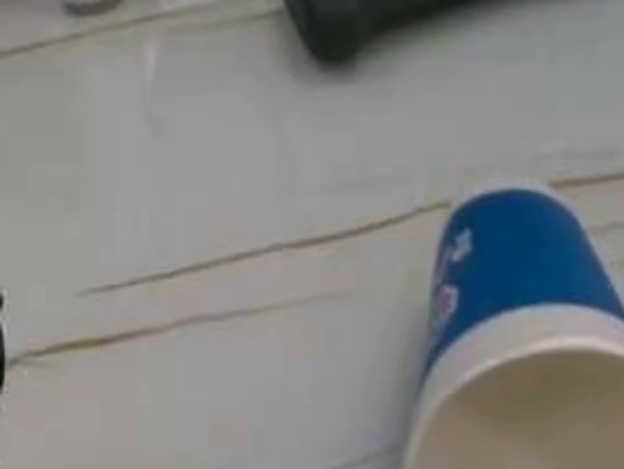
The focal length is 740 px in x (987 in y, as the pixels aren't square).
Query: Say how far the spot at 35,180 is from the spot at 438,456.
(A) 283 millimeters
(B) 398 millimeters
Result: A
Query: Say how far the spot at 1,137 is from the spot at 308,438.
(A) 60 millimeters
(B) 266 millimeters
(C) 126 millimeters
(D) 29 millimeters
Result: B
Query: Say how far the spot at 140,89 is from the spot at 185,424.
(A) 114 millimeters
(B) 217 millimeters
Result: B
